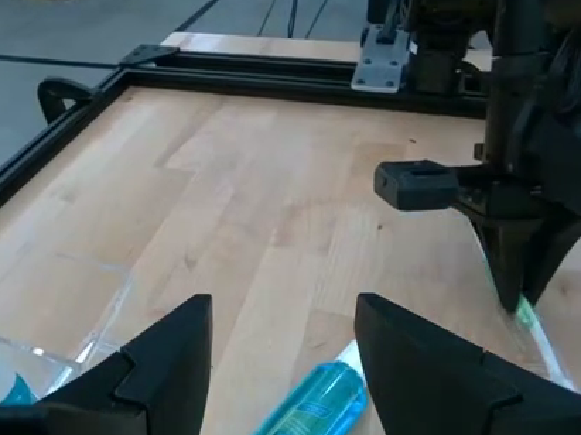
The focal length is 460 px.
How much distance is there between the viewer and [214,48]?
620mm

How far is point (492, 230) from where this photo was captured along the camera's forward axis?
29.2 centimetres

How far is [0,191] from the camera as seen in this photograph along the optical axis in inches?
15.52

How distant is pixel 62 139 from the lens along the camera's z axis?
46.3 centimetres

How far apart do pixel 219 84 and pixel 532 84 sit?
0.365 meters

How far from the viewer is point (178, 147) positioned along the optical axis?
460 millimetres

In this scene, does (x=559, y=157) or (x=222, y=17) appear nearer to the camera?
(x=559, y=157)

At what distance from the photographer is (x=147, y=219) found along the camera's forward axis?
379 mm

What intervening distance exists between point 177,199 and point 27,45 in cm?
310.2

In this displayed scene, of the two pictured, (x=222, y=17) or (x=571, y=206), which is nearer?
(x=571, y=206)

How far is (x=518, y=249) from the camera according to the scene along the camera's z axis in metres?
0.284

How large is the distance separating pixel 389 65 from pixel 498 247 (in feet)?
1.016

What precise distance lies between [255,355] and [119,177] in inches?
9.24

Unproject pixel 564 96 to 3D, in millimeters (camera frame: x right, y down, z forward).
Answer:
(136, -60, 245)

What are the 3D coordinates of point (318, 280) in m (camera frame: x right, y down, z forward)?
(0.019, 0.045, 0.330)

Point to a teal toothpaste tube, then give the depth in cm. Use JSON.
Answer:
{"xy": [310, 415], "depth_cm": 23.7}

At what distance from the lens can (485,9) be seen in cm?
42.5

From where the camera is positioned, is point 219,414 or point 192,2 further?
point 192,2
